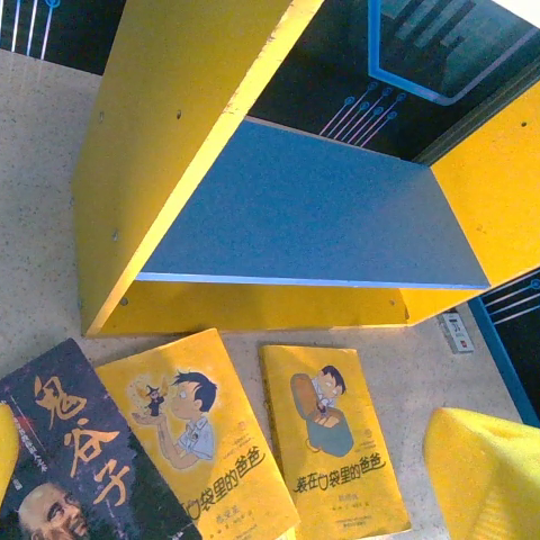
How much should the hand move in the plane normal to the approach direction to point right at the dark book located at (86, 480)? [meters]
left 0.108 m / down 0.245 m
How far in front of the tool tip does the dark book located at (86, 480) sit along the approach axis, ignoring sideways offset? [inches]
6.7 in
